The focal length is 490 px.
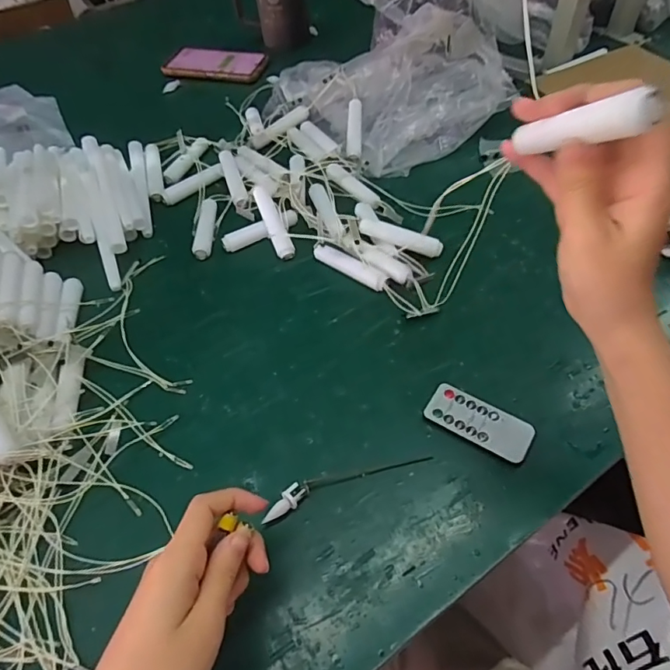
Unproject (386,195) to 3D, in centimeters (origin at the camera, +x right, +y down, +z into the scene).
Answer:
(6.1, -16.6, 58.4)

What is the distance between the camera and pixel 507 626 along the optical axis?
712mm

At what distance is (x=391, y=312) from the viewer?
1.590ft

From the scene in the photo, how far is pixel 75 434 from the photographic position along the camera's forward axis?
1.363ft

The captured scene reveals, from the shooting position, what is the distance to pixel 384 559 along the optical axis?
1.147ft

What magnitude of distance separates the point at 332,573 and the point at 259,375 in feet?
0.60

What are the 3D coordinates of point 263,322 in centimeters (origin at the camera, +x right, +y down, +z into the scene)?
(-7.1, -1.3, 49.1)

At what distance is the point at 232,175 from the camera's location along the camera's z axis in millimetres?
617

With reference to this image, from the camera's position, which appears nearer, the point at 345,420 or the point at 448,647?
the point at 345,420

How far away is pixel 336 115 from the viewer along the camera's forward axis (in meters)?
0.68

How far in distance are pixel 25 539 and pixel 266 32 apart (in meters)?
0.84

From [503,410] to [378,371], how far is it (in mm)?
112

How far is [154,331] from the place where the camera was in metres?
0.49

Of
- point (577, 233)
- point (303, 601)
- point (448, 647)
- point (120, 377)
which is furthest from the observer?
point (448, 647)

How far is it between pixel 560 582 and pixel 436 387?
1.632 ft

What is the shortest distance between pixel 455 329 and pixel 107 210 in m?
0.40

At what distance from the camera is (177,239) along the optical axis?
0.57m

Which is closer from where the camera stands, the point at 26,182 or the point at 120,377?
the point at 120,377

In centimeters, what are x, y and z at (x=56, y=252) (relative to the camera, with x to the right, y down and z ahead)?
(-32.5, -9.6, 57.4)

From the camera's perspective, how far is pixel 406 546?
1.158 ft

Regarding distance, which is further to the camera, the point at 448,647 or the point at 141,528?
the point at 448,647

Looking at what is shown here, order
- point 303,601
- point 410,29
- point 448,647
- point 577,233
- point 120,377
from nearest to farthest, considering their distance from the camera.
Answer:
point 577,233, point 303,601, point 120,377, point 448,647, point 410,29

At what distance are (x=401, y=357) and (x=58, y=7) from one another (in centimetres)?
250.1
